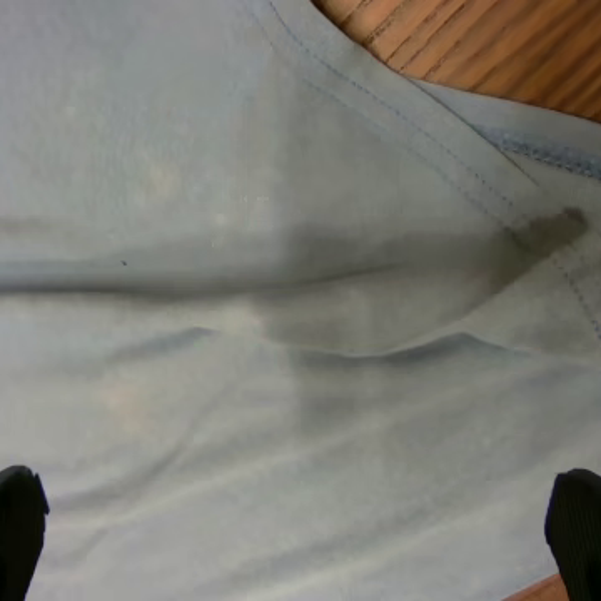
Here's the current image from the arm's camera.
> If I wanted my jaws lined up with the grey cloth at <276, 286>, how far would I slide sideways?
0.008 metres to the left
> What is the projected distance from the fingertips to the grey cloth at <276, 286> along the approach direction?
about 0.106 metres
